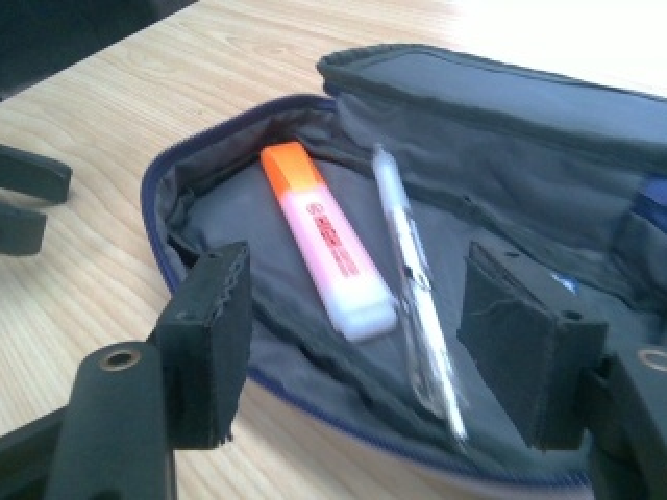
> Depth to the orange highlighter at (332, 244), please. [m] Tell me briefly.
Approximately 0.188 m.
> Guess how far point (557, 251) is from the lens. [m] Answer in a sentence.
Point (557, 251) sits about 0.189 m away.
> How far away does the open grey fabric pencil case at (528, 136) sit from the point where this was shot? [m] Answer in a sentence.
The open grey fabric pencil case at (528, 136) sits about 0.192 m away.
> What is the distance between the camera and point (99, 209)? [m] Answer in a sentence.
I'd say 0.260 m.
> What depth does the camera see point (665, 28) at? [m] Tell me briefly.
About 0.306 m from the camera.
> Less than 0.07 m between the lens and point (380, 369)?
No.
